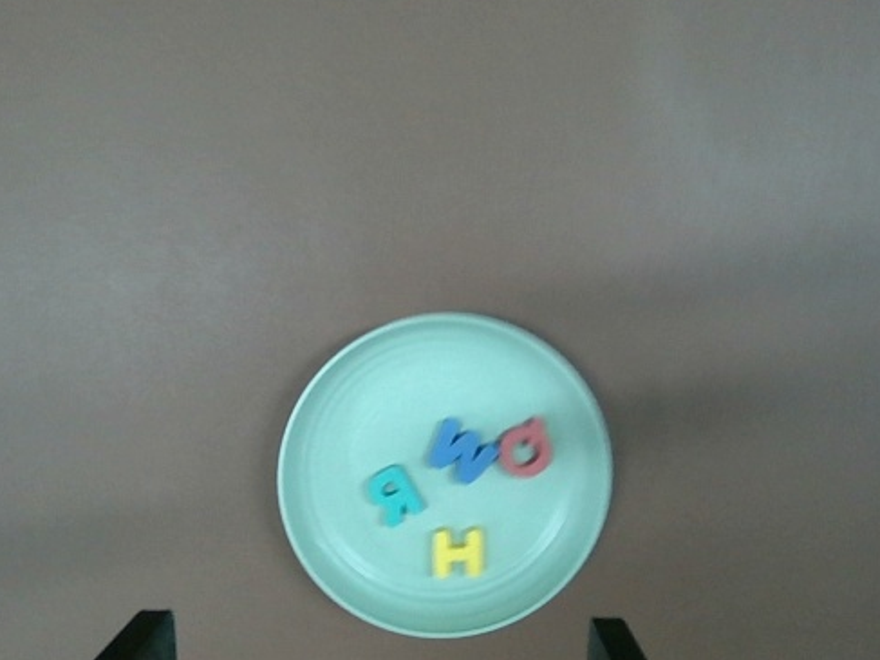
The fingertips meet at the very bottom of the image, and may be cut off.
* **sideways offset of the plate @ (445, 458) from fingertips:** right 2 cm
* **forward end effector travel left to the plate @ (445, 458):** 27 cm
